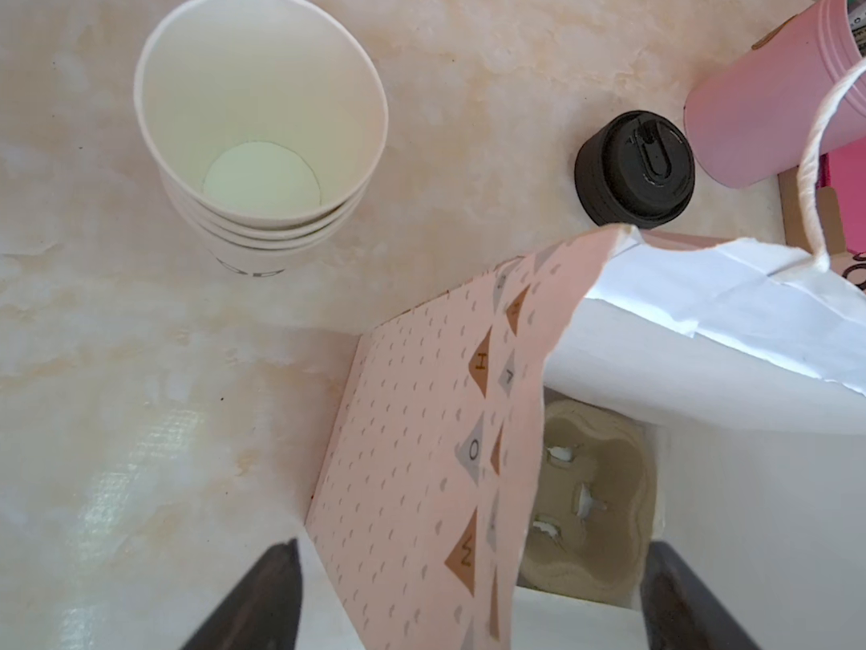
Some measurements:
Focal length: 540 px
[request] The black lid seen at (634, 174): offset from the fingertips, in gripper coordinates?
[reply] Right: 122 mm / down: 40 mm / forward: 322 mm.
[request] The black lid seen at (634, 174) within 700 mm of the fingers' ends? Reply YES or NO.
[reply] YES.
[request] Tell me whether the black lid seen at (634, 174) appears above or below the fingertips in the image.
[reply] Above.
